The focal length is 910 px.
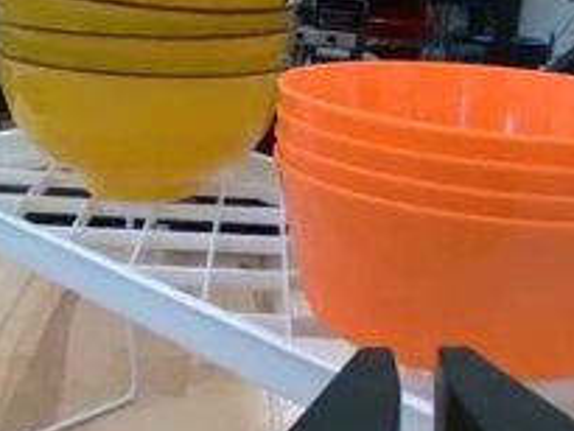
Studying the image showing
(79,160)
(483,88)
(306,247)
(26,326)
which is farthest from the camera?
(26,326)

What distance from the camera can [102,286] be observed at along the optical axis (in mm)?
274

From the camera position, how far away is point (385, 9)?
12.902 ft

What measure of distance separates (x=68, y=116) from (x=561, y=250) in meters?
0.19

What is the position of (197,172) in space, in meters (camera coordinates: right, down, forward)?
(-0.033, -0.016, 0.344)

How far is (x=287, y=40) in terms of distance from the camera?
0.34 metres

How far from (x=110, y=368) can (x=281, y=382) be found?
0.33m

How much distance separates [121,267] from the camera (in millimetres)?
271

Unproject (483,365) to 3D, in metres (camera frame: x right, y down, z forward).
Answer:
(0.022, 0.017, 0.099)

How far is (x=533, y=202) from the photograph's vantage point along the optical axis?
192mm

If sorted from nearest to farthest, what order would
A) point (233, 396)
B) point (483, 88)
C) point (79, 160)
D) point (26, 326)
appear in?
1. point (483, 88)
2. point (79, 160)
3. point (233, 396)
4. point (26, 326)

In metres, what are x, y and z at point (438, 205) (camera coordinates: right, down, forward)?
(0.033, -0.002, 0.197)

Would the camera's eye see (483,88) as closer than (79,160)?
Yes

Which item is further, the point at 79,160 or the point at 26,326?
the point at 26,326

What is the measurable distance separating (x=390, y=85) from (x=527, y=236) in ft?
0.37

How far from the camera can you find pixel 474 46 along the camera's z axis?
3.75m

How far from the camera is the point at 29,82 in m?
0.32

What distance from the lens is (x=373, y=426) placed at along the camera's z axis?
81 millimetres

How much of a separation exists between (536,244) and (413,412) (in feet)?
0.15

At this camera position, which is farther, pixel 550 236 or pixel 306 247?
pixel 306 247

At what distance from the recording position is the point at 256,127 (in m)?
0.34

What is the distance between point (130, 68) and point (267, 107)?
59mm

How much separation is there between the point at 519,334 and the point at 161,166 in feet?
0.55
